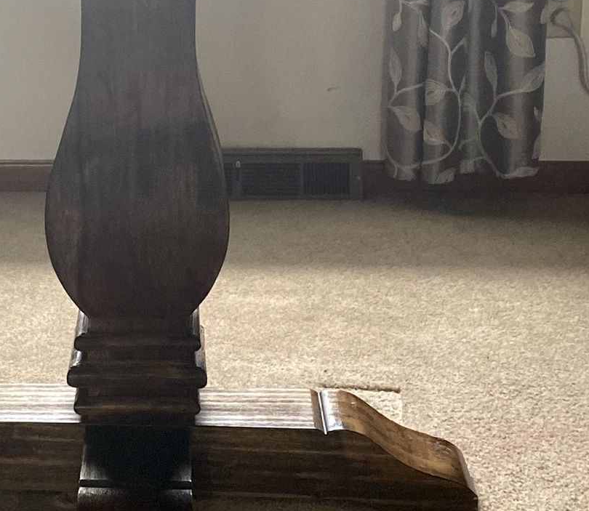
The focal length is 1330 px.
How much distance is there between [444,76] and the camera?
8.72ft

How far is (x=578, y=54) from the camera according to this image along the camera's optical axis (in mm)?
2816

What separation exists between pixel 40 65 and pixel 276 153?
21.1 inches

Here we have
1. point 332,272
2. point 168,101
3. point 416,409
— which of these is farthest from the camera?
point 332,272

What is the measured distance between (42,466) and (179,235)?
351 mm

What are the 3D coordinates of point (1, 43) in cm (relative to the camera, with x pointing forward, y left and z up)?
(277, 62, 45)

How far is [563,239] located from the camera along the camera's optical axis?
2.61m

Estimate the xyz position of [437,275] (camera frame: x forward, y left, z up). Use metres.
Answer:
(2.42, -0.25, -0.04)

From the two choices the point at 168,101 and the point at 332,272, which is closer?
the point at 168,101

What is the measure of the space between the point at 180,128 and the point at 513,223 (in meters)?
1.40

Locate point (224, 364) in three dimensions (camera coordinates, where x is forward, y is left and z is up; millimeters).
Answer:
(2001, 106, -164)

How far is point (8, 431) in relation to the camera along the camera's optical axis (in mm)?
1578

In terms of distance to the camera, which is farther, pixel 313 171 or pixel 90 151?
pixel 313 171

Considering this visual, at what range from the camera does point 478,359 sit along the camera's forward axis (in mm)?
2059

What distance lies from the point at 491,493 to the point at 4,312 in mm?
925

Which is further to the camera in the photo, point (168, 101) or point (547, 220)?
point (547, 220)

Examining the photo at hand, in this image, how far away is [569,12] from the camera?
9.15 feet

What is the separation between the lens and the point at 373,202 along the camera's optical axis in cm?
283

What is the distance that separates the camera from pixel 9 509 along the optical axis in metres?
1.59

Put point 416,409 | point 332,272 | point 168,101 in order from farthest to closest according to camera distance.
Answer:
point 332,272 > point 416,409 > point 168,101

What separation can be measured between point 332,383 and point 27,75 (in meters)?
1.18

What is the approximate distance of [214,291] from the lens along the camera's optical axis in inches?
90.7

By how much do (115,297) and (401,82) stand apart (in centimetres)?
132
